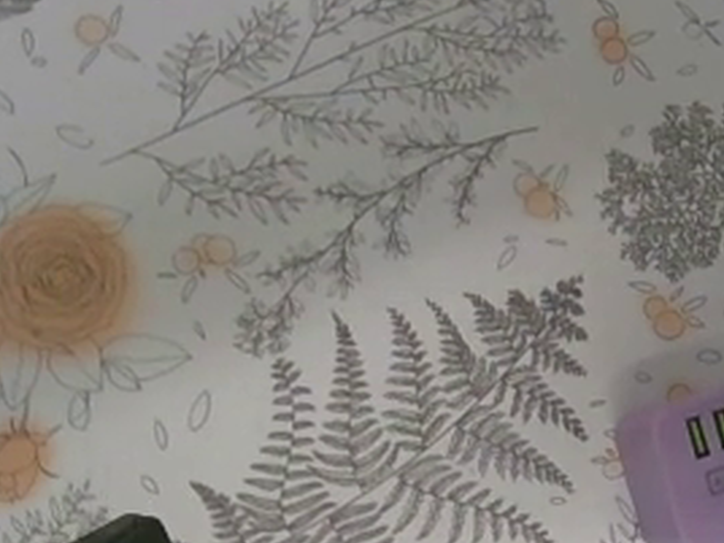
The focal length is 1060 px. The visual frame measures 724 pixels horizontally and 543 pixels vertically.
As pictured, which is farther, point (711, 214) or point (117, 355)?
point (711, 214)

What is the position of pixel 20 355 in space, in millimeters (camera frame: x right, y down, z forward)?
(-100, 26, 325)

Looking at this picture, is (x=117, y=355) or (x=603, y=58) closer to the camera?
(x=117, y=355)

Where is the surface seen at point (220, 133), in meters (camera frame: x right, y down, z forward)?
(-0.043, -0.042, 0.346)

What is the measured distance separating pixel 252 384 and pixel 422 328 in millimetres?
57

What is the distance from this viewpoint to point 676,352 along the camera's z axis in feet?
1.150

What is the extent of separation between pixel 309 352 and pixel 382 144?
0.236 feet

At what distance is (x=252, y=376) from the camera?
33.1 cm

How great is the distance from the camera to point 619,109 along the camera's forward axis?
365 mm

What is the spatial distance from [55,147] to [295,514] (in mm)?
133

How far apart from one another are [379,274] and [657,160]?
106 millimetres

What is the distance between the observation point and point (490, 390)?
1.115ft

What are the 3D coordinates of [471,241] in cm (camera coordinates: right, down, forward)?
(3.6, -0.9, 34.9)

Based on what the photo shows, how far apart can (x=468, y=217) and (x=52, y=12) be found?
14.2 cm

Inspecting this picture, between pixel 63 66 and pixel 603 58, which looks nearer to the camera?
pixel 63 66

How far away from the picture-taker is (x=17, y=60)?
34.2cm

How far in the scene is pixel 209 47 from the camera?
351 mm

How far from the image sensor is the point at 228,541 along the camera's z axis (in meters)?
0.321

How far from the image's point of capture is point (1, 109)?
0.339m

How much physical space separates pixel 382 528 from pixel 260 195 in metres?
0.111

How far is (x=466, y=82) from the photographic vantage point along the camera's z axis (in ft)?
1.180
